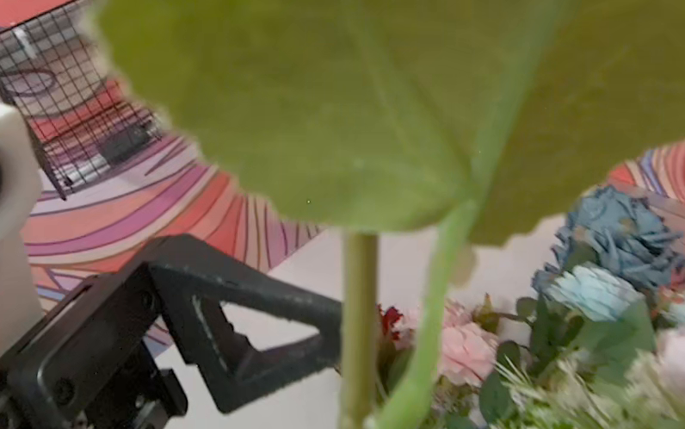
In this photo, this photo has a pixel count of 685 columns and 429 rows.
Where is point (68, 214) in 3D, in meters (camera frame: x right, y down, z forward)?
(-0.323, -0.004, 0.694)

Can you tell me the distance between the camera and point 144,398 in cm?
22.9

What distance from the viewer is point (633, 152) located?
0.235 feet

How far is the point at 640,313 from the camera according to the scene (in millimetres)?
413

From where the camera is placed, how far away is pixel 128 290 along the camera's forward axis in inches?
7.90

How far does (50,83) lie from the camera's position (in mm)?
615

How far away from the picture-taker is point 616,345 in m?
0.424

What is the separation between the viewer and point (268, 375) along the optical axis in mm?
216

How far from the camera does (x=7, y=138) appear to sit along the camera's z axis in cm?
15.0

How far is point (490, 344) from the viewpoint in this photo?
0.490 meters
